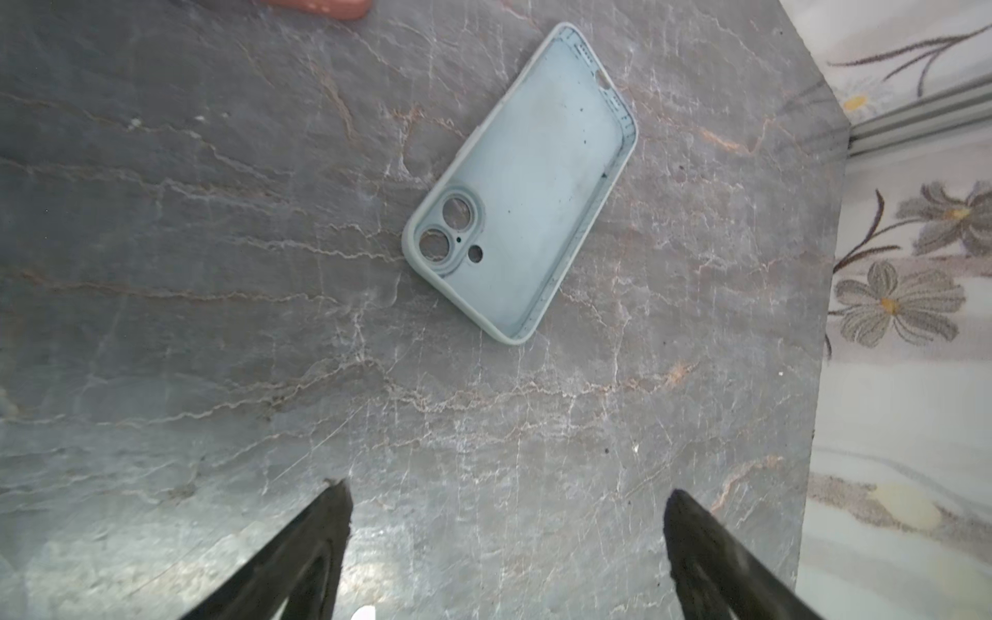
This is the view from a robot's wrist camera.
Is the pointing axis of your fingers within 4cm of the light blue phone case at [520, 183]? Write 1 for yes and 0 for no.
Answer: 0
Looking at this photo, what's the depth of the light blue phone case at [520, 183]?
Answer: 17.4cm
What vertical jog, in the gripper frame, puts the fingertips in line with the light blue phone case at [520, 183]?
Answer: up 6.1cm
